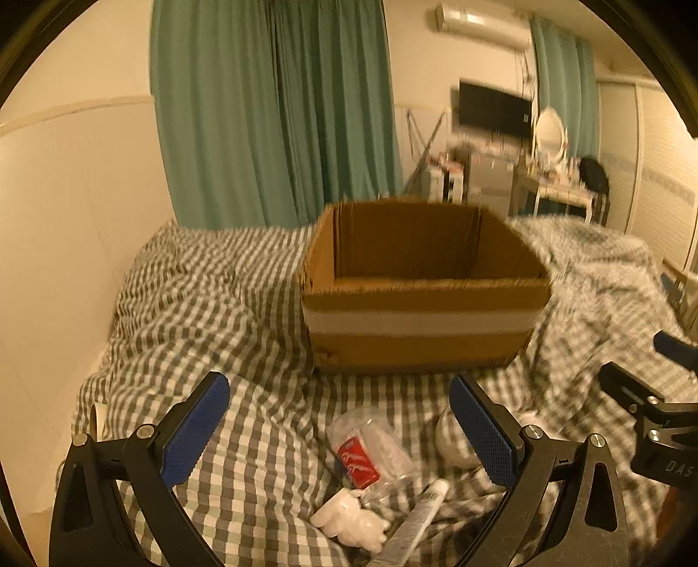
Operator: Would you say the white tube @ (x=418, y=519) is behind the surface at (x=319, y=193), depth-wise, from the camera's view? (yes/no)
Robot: No.
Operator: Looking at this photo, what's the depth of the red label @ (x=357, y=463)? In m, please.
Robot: 0.210 m.
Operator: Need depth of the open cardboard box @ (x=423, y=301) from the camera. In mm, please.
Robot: 238 mm.
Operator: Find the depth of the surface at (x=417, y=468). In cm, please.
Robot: 22.8 cm.
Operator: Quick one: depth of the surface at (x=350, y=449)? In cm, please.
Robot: 22.1 cm.
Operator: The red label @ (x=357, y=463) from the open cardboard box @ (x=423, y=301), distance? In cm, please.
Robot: 16.1 cm.
